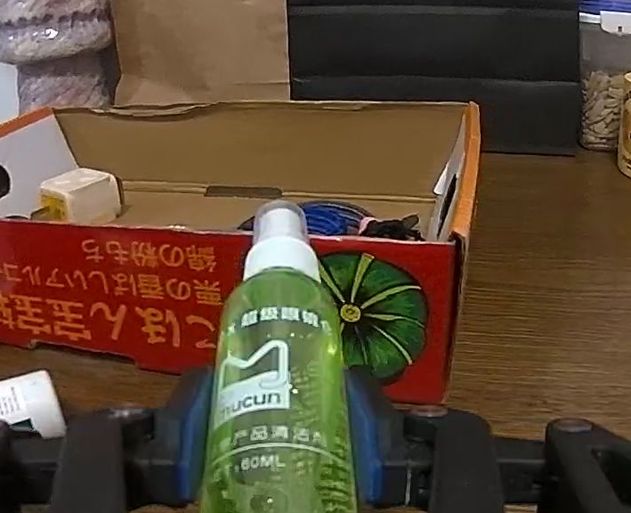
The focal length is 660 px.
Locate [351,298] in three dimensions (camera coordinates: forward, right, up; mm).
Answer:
(237, 13, -15)

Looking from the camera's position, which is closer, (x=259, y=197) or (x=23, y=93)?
(x=259, y=197)

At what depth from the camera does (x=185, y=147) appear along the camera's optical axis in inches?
18.97

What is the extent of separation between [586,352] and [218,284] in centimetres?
16.6

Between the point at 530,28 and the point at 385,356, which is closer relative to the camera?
the point at 385,356

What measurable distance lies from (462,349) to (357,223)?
0.114 meters

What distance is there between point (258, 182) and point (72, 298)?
227 millimetres

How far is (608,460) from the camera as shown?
8.4cm

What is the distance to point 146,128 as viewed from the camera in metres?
0.483

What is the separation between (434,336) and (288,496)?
0.145m

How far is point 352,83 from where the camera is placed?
1.868 feet

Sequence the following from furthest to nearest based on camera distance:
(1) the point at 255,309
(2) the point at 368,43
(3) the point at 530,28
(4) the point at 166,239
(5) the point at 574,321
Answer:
(2) the point at 368,43 > (3) the point at 530,28 > (5) the point at 574,321 > (4) the point at 166,239 > (1) the point at 255,309

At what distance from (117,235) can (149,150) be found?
257 mm

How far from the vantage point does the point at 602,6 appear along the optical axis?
499 mm

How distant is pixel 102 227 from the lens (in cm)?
24.9

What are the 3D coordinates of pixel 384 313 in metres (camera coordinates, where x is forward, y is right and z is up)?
(0.236, 0.025, -0.020)

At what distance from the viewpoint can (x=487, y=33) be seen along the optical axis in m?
0.524

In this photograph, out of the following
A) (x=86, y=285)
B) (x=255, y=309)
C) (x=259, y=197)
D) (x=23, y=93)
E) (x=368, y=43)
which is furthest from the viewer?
(x=23, y=93)

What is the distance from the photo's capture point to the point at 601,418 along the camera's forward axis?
0.238 meters

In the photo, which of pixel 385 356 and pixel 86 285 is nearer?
pixel 385 356

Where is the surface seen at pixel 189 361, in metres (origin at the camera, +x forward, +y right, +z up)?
(0.271, -0.052, -0.044)

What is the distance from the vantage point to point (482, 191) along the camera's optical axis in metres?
0.471

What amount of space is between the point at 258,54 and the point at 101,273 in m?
0.412
